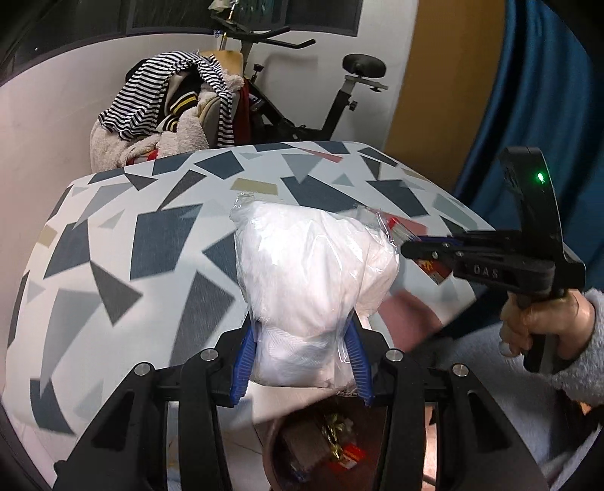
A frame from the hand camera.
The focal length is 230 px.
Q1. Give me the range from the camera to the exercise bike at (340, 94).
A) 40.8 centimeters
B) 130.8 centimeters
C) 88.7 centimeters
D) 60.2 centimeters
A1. C

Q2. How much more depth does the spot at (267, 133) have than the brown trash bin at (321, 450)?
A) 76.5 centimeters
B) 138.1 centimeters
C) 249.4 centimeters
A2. A

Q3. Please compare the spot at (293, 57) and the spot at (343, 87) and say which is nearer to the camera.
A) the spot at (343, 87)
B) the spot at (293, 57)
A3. A

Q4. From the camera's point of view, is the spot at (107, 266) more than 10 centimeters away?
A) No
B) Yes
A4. B

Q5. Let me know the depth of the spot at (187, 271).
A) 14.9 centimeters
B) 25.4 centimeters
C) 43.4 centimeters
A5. B

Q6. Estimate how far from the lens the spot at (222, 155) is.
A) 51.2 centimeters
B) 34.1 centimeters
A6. A

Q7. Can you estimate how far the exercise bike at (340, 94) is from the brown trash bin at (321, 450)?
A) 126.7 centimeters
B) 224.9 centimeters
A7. A

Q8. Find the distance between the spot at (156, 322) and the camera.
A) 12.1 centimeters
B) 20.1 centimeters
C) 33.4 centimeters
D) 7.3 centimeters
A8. B

